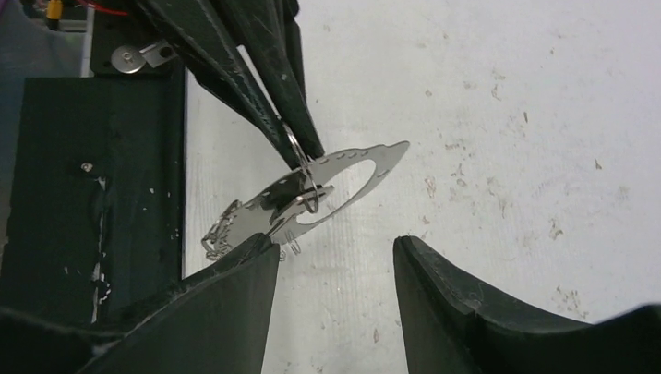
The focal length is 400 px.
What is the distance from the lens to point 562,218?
393 mm

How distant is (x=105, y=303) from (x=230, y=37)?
0.27 metres

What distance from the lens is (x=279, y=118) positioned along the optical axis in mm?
150

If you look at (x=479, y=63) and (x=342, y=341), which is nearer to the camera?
(x=342, y=341)

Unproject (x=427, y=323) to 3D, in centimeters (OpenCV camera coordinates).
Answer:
(2.3, 3.2, 9.1)

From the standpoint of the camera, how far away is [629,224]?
401 mm

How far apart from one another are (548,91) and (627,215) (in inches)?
6.08

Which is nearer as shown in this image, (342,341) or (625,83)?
(342,341)

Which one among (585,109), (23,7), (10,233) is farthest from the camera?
(585,109)

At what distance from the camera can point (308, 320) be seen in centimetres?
33.6

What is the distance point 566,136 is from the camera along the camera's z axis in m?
0.42

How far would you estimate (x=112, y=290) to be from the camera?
1.063 feet

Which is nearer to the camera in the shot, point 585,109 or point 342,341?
point 342,341

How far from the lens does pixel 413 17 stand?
443mm

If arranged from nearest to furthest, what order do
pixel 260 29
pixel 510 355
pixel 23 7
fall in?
pixel 510 355 < pixel 260 29 < pixel 23 7

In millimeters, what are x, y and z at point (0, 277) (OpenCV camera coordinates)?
(-258, 71, 317)

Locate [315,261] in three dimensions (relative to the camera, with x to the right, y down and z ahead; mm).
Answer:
(-13, 66, 351)

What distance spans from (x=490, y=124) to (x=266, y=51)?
13.11 inches

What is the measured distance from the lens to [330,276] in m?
0.35

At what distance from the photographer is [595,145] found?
1.392ft

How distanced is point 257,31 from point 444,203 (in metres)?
0.28

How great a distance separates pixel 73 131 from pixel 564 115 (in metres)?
0.49

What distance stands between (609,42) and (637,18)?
6.2 cm
